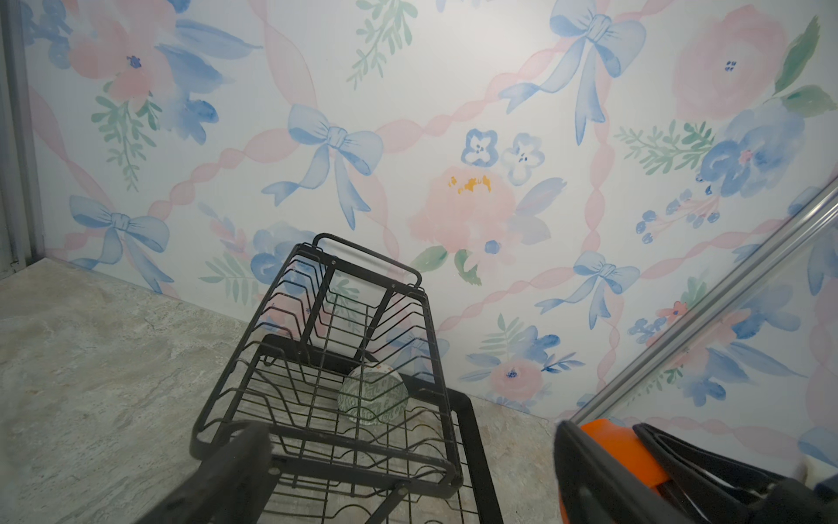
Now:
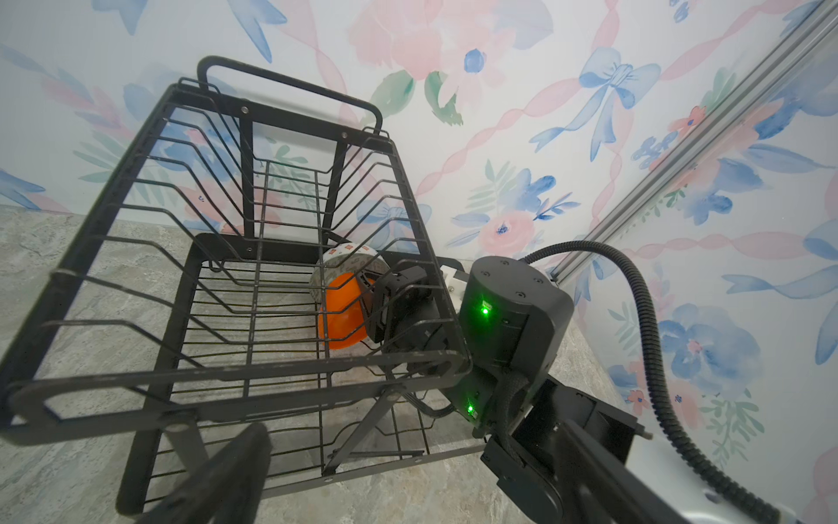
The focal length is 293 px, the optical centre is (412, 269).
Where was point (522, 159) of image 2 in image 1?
[529, 317]
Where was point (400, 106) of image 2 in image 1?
[435, 266]
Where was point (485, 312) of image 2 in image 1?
moved
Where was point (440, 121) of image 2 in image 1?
[463, 280]
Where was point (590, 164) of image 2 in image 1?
[590, 331]
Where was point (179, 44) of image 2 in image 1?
[301, 214]
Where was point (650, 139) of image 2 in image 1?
[642, 320]
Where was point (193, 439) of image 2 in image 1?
[268, 488]
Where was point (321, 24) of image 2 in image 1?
[391, 214]
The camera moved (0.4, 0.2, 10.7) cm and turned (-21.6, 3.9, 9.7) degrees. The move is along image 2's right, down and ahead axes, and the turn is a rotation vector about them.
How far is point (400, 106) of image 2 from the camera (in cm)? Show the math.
In image 1: (435, 266)
Lens distortion: small, but non-square pixels can throw off triangulation
Depth by eye ≈ 41.8 cm
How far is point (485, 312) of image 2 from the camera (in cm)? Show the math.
In image 1: it moved, so can't triangulate
Depth by eye ≈ 18.7 cm
